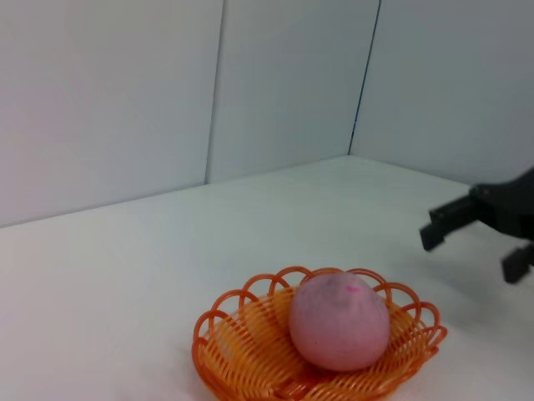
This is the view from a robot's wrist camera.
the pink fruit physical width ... 6.1 cm
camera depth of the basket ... 30.7 cm
